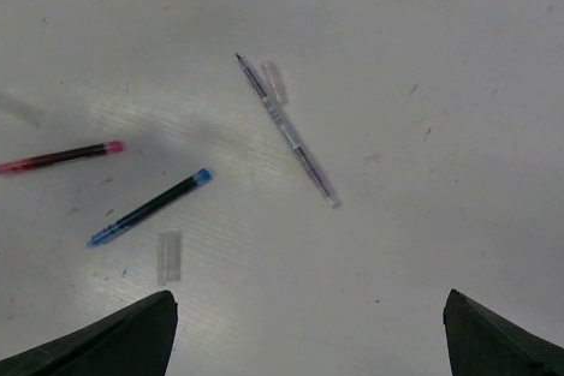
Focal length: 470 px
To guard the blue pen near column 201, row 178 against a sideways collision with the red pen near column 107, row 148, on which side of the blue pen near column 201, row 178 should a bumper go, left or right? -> left
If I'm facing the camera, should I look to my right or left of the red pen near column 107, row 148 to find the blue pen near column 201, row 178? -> left
